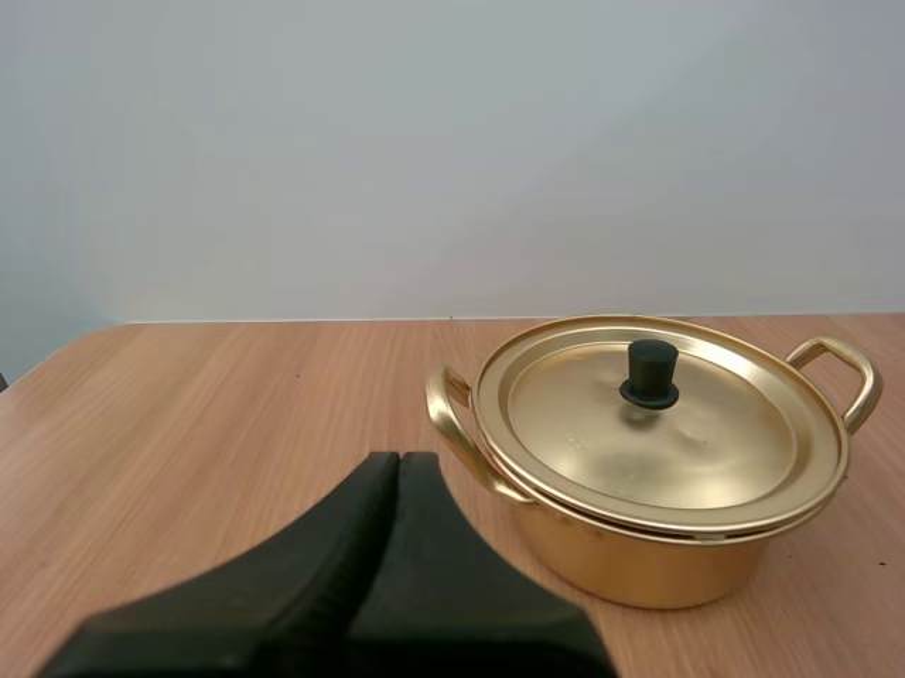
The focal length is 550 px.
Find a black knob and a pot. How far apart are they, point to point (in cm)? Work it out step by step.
Black knob: pixel (648, 387), depth ≈ 25.8 cm
Pot: pixel (652, 445), depth ≈ 23.9 cm
Offset in the image plane ≈ 2.4 cm
Depth offset = 25.8 − 23.9 = 1.9 cm
Distance = √(offset in the image plane² + depth offset²) = √(2.4² + 1.9²) = 3.1 cm
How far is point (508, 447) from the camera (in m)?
0.243
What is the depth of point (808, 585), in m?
0.258
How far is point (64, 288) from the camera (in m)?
0.501
